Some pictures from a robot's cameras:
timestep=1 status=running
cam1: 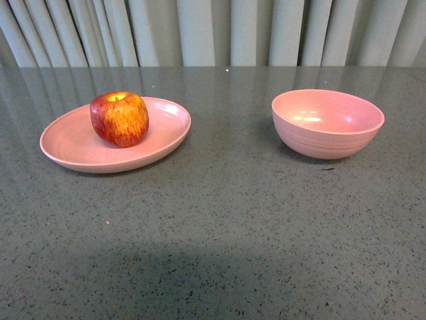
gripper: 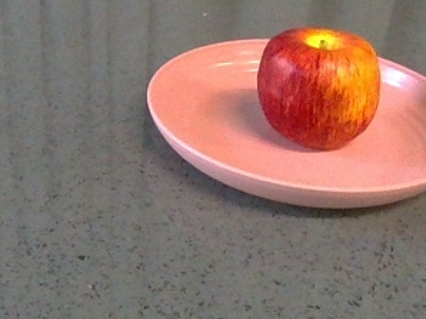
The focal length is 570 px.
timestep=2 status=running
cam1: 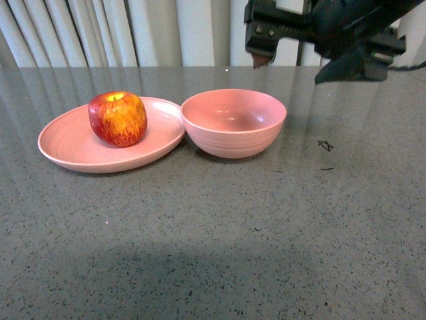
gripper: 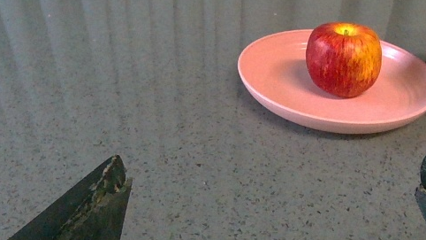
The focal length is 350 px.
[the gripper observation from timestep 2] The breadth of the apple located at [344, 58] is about 7 centimeters.
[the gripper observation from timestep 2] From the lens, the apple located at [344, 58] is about 31 centimeters away.
